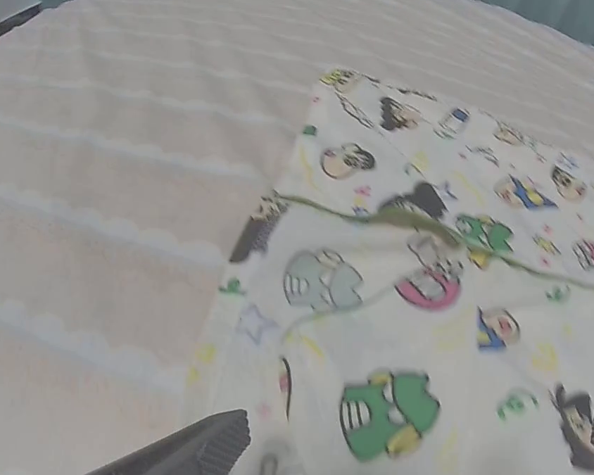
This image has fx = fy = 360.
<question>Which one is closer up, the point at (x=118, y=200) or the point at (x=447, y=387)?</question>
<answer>The point at (x=447, y=387).</answer>
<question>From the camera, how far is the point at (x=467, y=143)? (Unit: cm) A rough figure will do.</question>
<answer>33 centimetres.</answer>
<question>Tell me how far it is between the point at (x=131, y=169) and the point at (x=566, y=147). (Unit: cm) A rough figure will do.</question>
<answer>46 centimetres.</answer>
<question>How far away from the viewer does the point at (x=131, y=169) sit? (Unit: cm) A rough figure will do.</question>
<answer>28 centimetres.</answer>
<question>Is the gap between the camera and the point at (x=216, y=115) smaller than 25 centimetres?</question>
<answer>No.</answer>
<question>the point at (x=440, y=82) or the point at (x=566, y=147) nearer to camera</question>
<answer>The point at (x=566, y=147).</answer>
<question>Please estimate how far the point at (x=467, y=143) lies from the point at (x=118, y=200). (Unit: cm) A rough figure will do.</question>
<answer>31 centimetres.</answer>
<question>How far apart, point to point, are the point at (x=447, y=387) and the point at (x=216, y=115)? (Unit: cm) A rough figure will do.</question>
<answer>29 centimetres.</answer>
